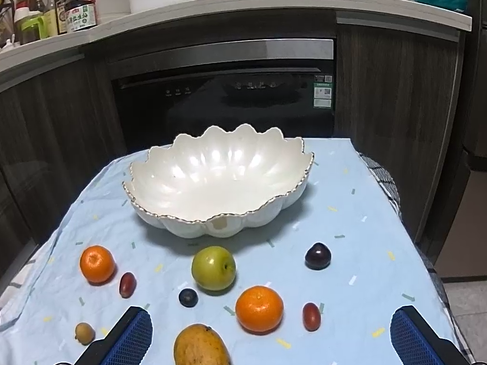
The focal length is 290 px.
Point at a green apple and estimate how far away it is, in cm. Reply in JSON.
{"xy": [213, 268], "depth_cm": 29.2}
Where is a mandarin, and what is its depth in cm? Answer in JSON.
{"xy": [260, 308], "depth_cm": 25.5}
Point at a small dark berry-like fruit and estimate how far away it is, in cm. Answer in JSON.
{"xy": [187, 298], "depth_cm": 29.5}
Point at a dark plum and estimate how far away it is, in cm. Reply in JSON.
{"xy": [317, 256], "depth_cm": 32.2}
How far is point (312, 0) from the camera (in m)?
0.473
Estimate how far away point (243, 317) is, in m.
0.259
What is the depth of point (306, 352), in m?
0.247
